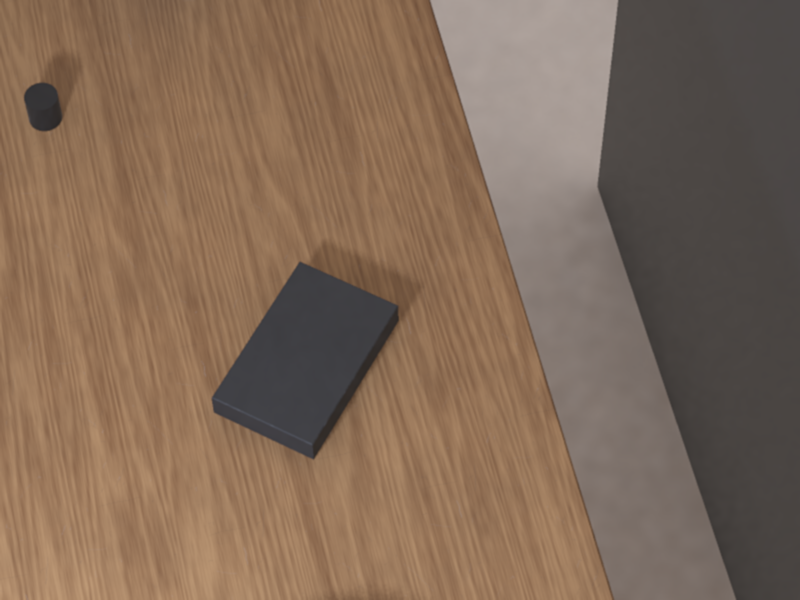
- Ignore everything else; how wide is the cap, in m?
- About 0.03 m
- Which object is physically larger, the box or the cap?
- The box
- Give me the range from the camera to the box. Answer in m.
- About 1.89 m
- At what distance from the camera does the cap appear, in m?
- About 2.01 m
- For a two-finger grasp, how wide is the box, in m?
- About 0.09 m
